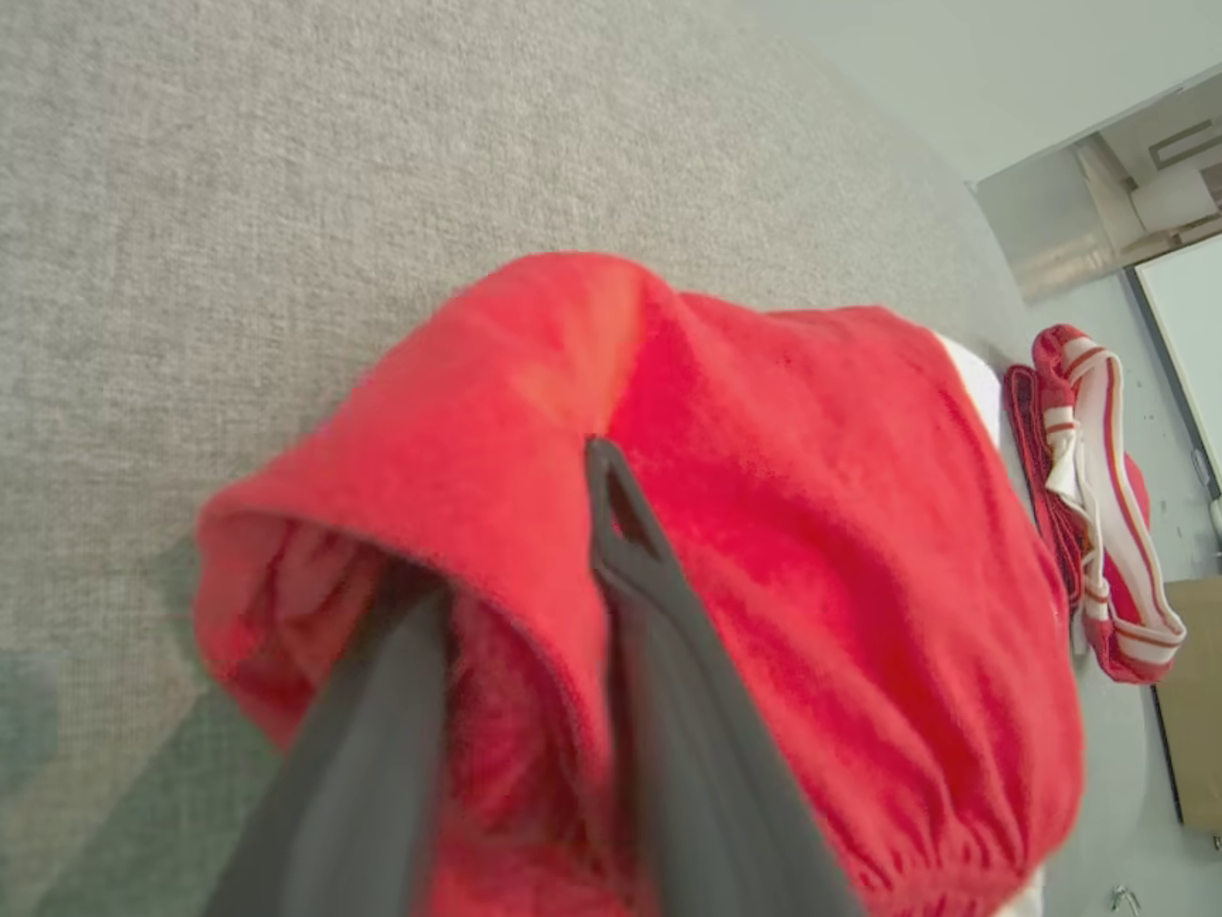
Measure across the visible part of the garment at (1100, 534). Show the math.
Actual size: about 17.6 cm
Edges: (1050, 328), (1136, 682)
Size in pixels = sqrt((1136 - 1050)^2 + (682 - 328)^2) = 364 px
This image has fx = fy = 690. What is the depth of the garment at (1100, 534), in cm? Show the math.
Depth = focal length * actual size / size in pixels = 690 * 17.6 / 364 = 33.4 cm
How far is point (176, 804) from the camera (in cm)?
9.1
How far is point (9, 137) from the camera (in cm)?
9.9
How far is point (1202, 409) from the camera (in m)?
3.024
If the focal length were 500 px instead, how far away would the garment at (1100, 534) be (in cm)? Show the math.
Depth = focal length * actual size / size in pixels = 500 * 17.6 / 364 = 24.2 cm
